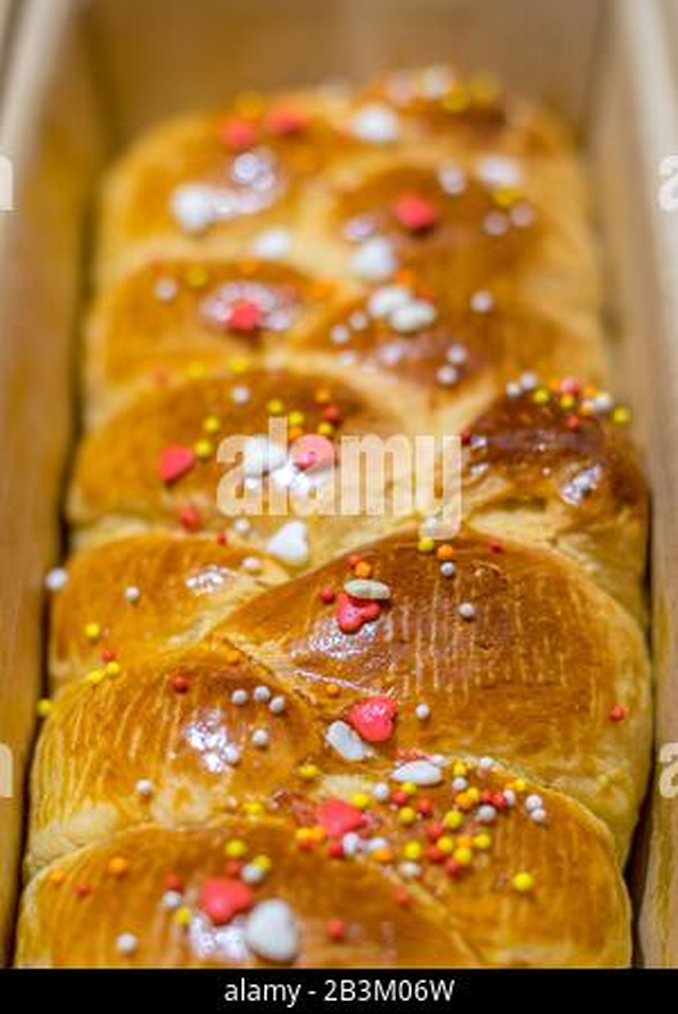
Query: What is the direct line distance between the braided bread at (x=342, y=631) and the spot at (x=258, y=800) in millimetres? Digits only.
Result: 36
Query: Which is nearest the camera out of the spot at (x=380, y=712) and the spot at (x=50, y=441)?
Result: spot at (x=380, y=712)
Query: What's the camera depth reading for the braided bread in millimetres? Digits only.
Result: 394
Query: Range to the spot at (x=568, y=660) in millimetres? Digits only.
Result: 398
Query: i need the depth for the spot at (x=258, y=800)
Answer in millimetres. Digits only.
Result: 380
